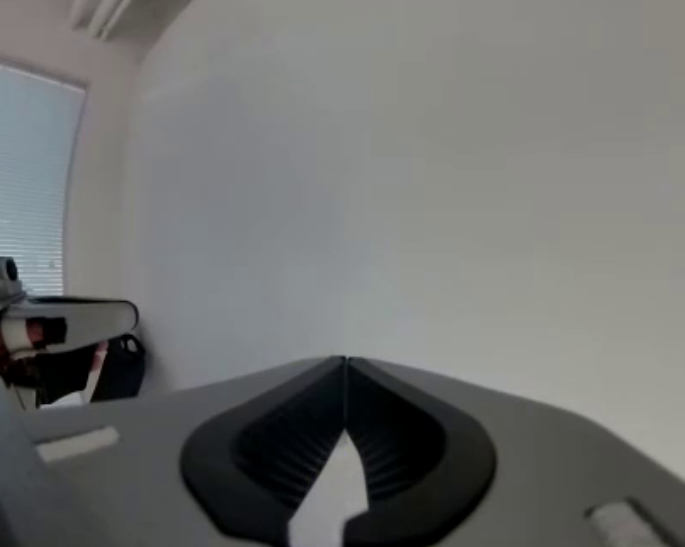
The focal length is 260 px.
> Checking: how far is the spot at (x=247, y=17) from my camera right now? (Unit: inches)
Close to 21.4 inches.
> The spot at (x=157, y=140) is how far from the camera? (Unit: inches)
Roughly 32.1 inches.
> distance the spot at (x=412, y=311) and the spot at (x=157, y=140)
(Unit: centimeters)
Around 111.4 centimeters.
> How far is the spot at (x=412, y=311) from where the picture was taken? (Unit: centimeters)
Its depth is about 39.8 centimeters.
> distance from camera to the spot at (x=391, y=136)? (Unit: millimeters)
Maybe 383 millimeters.
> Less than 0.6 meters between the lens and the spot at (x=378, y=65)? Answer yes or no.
Yes.
